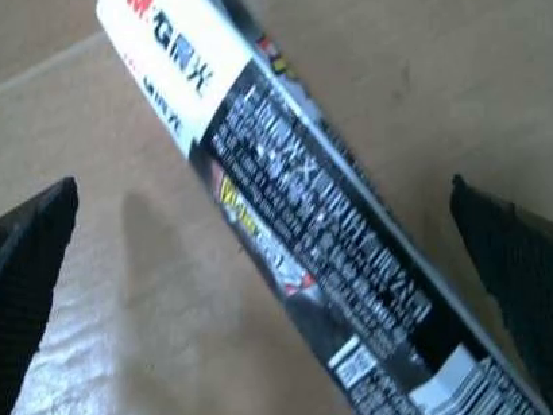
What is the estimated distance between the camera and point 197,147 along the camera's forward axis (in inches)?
4.56

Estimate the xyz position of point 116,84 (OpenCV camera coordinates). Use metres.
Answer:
(-0.056, -0.032, 0.144)

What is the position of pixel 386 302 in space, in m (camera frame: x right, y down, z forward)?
(0.025, 0.016, 0.105)

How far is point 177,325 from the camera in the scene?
137 mm

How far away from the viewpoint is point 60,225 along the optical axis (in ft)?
0.334

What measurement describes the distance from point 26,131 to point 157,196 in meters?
0.049

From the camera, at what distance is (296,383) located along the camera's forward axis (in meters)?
0.140

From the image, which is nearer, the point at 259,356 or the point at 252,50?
the point at 252,50

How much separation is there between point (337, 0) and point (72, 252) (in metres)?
0.114

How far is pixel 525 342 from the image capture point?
0.104 meters

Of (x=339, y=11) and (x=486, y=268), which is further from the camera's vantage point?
(x=339, y=11)

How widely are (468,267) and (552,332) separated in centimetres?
5.8

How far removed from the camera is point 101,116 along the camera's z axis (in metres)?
0.142

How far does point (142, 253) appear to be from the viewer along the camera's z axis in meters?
0.138

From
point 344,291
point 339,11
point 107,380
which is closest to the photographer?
point 344,291

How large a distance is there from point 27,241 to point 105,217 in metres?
0.053

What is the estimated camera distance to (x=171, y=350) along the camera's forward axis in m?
0.135

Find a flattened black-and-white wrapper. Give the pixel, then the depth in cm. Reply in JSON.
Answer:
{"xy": [301, 224], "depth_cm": 10.8}
